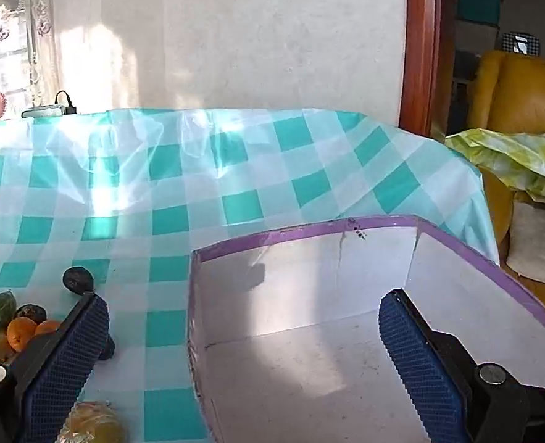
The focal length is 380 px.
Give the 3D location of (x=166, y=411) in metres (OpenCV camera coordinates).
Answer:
(-0.089, 0.167, 0.293)

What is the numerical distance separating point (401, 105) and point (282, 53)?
33.1cm

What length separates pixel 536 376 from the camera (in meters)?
0.241

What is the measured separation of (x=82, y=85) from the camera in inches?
41.26

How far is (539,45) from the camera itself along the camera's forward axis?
2.806 meters

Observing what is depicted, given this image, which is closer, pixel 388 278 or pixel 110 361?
pixel 110 361

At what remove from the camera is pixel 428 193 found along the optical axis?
419 millimetres

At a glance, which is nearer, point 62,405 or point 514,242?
point 62,405

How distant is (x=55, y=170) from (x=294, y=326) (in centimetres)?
47.4

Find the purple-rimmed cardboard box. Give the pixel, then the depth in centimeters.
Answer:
[505, 311], 28.3 centimeters

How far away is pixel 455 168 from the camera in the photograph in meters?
0.399

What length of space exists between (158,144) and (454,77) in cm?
395.5

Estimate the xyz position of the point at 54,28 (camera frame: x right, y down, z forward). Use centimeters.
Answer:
(-76.5, -67.6, 105.3)

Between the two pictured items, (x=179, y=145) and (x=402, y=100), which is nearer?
(x=179, y=145)

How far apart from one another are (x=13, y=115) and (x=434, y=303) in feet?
5.192

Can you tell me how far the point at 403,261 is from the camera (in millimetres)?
401

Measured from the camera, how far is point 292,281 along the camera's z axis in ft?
1.225

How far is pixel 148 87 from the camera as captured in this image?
1.117 metres
